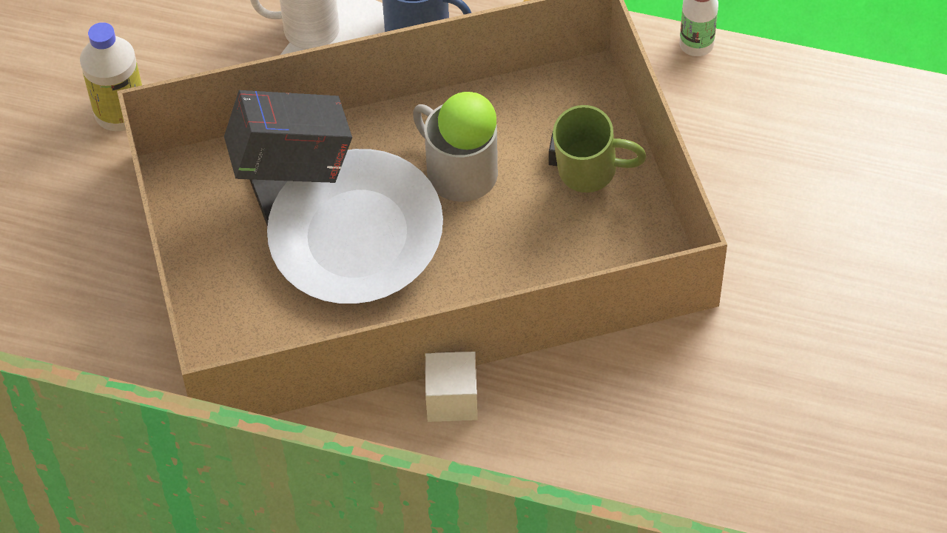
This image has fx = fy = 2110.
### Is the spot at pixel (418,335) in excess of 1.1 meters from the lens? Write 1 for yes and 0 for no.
1

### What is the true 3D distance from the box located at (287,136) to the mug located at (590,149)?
It's about 0.36 meters.

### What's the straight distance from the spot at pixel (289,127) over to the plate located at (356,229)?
They're about 0.15 meters apart.

